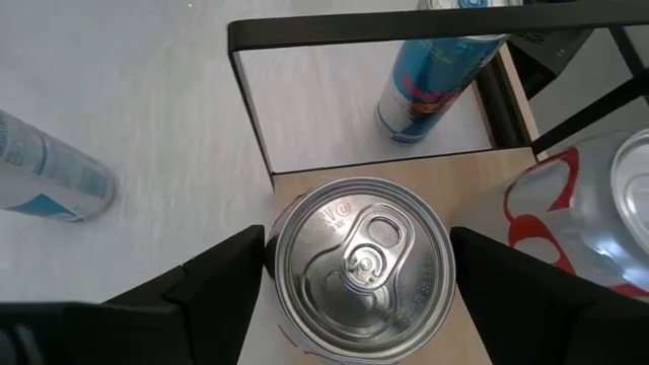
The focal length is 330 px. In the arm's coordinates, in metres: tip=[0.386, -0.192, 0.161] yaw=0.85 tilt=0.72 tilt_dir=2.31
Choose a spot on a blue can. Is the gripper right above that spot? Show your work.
Blue can: pixel (438, 64)
Where the gripper would land: (359, 240)
Gap right in the image ≈ 0.059 m
Gap up in the image ≈ 0.112 m
Image right, in the arm's axes = (cos(yaw), sin(yaw)) = (cos(0.85), sin(0.85)) = (0.660, 0.751)
Image up, in the arm's axes = (-sin(yaw), cos(yaw)) = (-0.751, 0.660)
Move = gap right · image right + gap up · image up = 0.059 · (0.660, 0.751) + 0.112 · (-0.751, 0.660) = (-0.045, 0.118) m
Target = tip + move = (0.386, -0.192) + (-0.045, 0.118) = (0.341, -0.074) m
Distance to move = √((-0.045)² + 0.118²) = 0.126 m
Lined up (within 0.02 m)? 0.126 ≥ 0.02, so no
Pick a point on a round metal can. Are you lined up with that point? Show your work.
Round metal can: pixel (566, 213)
Where the gripper would land: (359, 240)
Gap right in the image ≈ 0.084 m
Gap up in the image ≈ 0.012 m
Image right, in the arm's axes = (cos(yaw), sin(yaw)) = (cos(0.85), sin(0.85)) = (0.660, 0.751)
Image up, in the arm's axes = (-sin(yaw), cos(yaw)) = (-0.751, 0.660)
Move = gap right · image right + gap up · image up = 0.084 · (0.660, 0.751) + 0.012 · (-0.751, 0.660) = (0.046, 0.071) m
Target = tip + move = (0.386, -0.192) + (0.046, 0.071) = (0.432, -0.121) m
Distance to move = √(0.046² + 0.071²) = 0.085 m
Lined up (within 0.02 m)? 0.085 ≥ 0.02, so no
